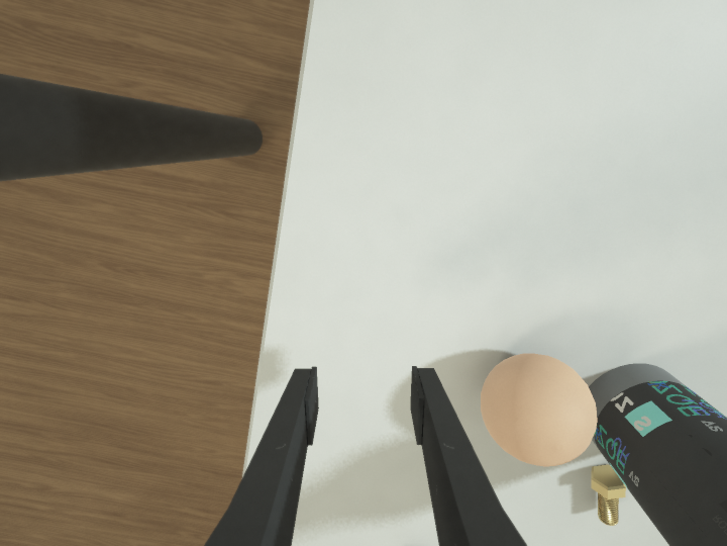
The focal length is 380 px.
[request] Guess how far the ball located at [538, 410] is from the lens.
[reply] 6 inches.
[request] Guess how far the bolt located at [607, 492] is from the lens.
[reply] 8 inches.
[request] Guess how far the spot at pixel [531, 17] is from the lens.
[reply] 6 inches.
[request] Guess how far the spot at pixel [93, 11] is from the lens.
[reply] 36 inches.
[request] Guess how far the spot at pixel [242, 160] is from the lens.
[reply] 40 inches.
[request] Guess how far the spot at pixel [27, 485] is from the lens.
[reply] 55 inches.
